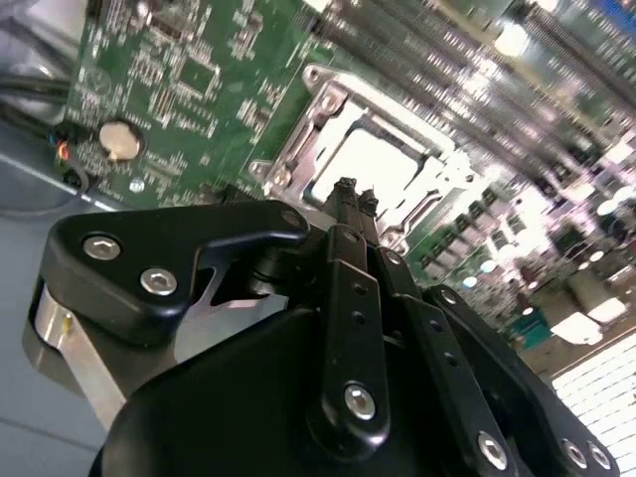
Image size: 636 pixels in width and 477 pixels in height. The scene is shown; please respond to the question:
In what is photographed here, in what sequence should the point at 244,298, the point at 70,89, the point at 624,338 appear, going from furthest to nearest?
the point at 624,338, the point at 70,89, the point at 244,298

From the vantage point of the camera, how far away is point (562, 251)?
0.21 meters

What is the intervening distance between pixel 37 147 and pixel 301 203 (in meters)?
0.15

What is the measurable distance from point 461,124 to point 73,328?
174 millimetres

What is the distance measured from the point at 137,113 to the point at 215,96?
4.1cm

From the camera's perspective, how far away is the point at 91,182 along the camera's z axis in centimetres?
21.7

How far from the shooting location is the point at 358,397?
6.3 centimetres

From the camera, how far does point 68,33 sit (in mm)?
187

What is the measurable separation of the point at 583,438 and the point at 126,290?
0.10m

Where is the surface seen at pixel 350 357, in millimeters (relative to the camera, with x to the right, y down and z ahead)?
(6, 22, 70)

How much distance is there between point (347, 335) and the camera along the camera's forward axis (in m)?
0.07

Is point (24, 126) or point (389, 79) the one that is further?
point (24, 126)

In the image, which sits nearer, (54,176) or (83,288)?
(83,288)

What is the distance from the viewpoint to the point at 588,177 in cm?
18.0

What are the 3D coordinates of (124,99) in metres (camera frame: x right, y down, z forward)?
(-0.093, -0.066, 0.190)

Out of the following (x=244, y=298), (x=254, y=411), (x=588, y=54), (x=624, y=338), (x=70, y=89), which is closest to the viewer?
(x=254, y=411)

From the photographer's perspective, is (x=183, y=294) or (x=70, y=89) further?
(x=70, y=89)

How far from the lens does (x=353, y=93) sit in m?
0.18

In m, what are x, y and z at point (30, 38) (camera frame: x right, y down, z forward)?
(-0.140, -0.097, 0.191)

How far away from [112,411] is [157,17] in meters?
0.15

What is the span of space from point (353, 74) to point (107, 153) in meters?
0.13

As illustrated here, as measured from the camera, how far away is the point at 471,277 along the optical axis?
23.1cm

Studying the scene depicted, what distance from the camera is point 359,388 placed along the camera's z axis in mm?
65
